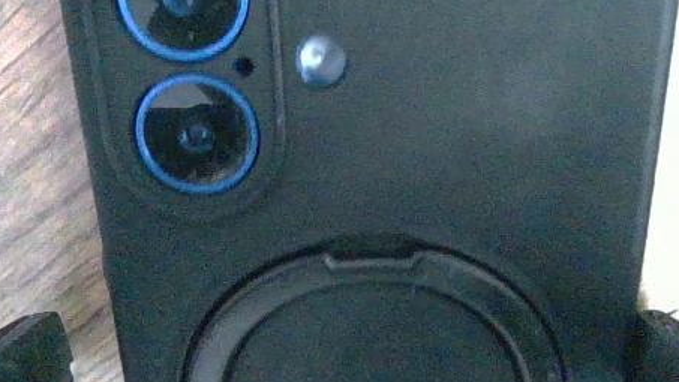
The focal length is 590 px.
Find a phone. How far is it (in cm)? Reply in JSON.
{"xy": [372, 71], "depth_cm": 7.8}
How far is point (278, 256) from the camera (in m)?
0.085
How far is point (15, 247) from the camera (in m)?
0.095
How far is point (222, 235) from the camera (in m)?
0.084
